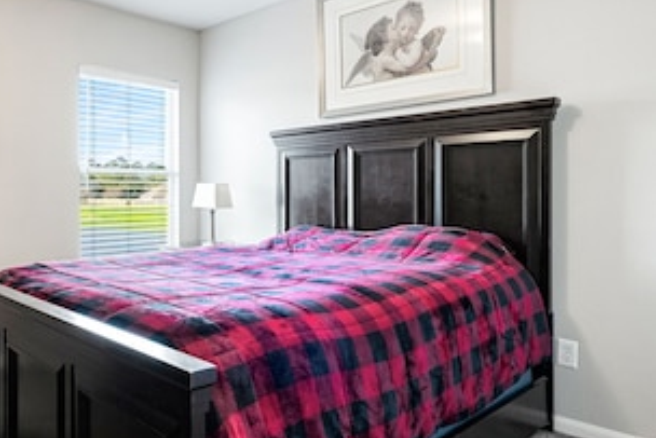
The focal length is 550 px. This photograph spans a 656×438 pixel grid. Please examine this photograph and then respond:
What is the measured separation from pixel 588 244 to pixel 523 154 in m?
0.51

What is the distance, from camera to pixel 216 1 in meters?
3.97

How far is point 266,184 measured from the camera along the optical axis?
4238 millimetres

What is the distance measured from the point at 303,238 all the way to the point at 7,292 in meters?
1.92

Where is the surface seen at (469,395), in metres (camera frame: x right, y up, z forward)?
(0.47, -0.64, 2.27)

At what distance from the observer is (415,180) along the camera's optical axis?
133 inches

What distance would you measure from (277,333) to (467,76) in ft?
7.38

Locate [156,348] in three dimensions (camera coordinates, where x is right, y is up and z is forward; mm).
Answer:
(-426, -318, 1311)

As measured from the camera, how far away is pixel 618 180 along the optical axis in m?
2.95

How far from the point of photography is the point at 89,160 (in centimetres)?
382

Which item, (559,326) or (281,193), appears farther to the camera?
(281,193)

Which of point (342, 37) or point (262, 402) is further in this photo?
point (342, 37)

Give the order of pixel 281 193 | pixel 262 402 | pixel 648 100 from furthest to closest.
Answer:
pixel 281 193, pixel 648 100, pixel 262 402

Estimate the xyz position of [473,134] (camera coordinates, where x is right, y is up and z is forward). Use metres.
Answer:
(0.71, 0.45, 3.19)

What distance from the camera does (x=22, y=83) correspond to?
3.30 metres

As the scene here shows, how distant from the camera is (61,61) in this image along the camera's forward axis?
11.6 feet

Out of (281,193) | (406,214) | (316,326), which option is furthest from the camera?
(281,193)

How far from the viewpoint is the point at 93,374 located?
4.72 feet

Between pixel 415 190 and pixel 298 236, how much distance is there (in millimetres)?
720

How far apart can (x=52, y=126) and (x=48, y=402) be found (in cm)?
246

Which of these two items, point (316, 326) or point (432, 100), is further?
point (432, 100)

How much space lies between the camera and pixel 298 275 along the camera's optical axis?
2.38 meters

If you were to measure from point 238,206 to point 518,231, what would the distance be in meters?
2.08
